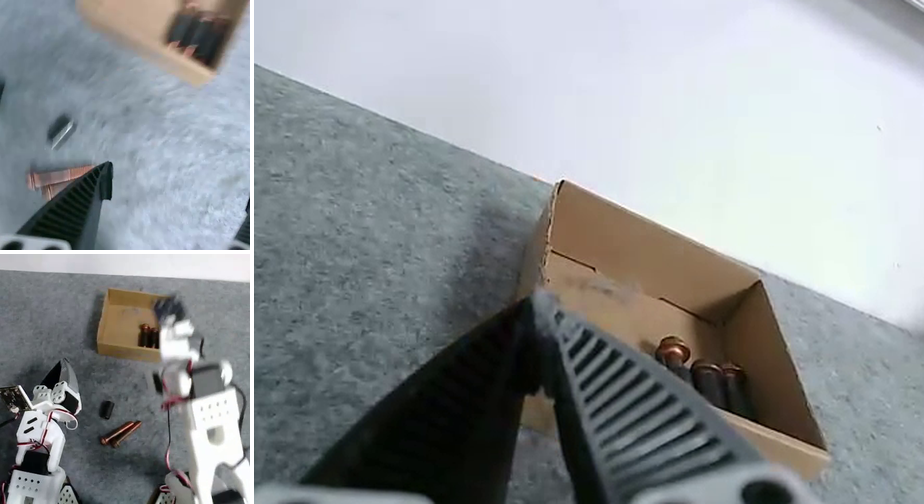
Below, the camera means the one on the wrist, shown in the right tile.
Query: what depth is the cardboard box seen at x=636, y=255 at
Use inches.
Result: Its depth is about 16in.
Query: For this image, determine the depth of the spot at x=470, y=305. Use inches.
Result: 13in.
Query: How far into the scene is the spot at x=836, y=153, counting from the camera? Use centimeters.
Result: Somewhere near 49cm.
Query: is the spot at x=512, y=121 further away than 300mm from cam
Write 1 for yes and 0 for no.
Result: 1
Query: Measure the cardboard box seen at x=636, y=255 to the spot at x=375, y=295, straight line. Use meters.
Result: Roughly 0.17m in a straight line.
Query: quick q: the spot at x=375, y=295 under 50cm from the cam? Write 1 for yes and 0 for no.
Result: 1
